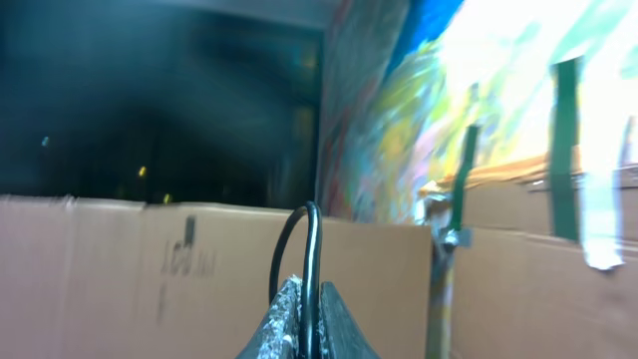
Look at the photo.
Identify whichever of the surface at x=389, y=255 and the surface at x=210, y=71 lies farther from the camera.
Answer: surface at x=210, y=71
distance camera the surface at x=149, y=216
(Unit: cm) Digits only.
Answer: 63.0
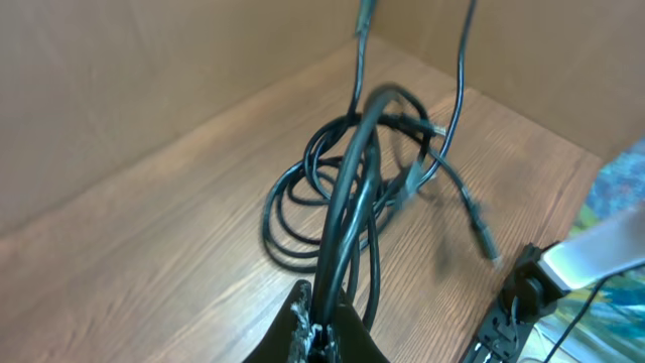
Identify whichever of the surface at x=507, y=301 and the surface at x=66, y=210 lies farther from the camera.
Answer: surface at x=66, y=210
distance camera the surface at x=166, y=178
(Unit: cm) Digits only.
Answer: 71.4
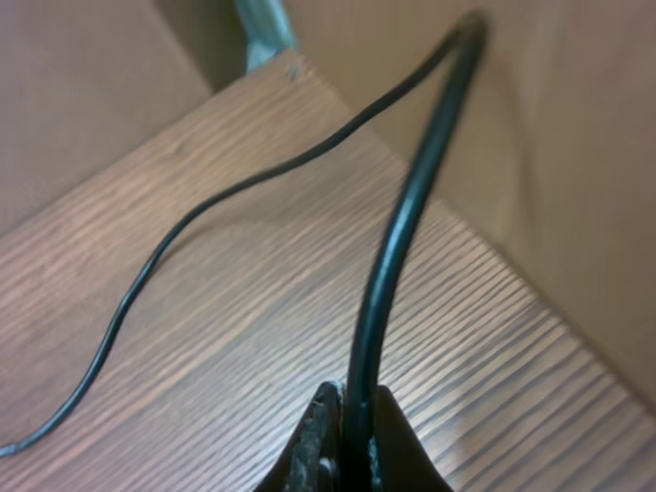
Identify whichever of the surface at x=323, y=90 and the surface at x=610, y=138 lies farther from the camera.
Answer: surface at x=323, y=90
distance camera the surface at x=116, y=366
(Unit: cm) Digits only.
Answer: 26.3
